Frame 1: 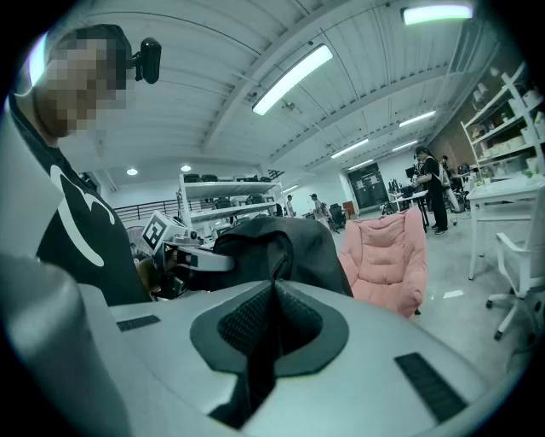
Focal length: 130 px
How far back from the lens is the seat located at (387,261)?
0.76 m
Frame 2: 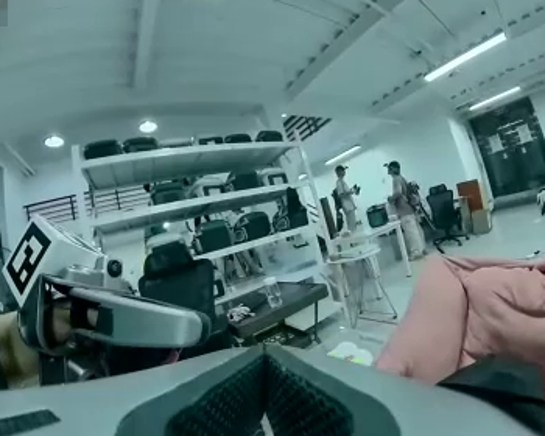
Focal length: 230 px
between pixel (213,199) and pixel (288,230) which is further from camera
pixel (288,230)
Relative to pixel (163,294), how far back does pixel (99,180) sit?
0.39 m
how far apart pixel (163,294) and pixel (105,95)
2.23 m
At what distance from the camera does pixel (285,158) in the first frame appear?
3.90 m
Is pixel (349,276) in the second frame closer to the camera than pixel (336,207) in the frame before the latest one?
yes
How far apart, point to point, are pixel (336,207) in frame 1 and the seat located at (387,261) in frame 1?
4.46 m
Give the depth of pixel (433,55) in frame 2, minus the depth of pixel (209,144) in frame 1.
0.70 m
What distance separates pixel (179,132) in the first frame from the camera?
1.67 m
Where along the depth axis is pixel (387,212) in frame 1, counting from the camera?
3.98 m
